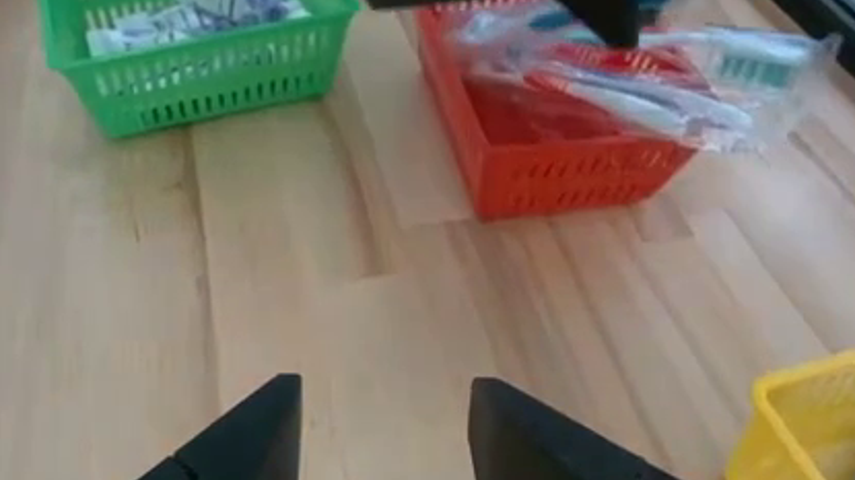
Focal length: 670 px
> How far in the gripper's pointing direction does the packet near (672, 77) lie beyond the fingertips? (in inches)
8.5 inches
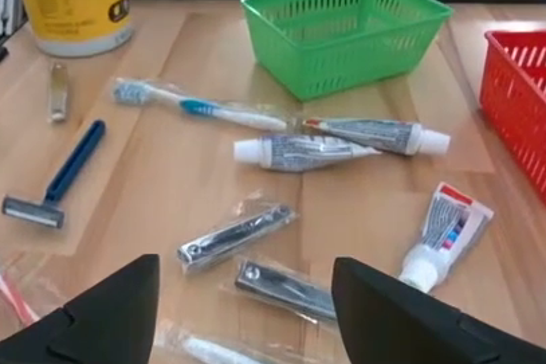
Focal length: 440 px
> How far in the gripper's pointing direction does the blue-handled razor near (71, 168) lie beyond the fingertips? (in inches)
8.1 inches
